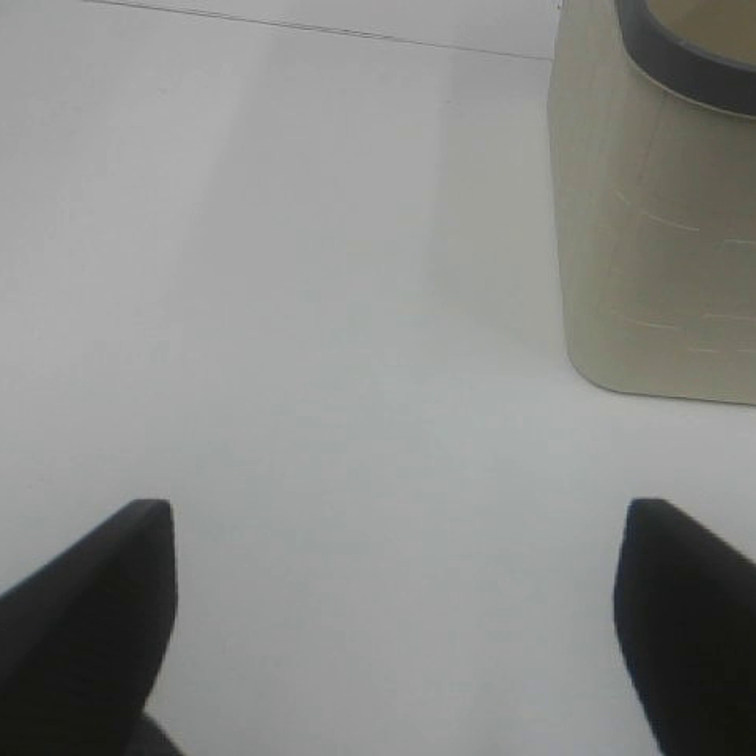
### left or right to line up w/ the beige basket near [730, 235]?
right

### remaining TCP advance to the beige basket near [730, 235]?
22.9 centimeters

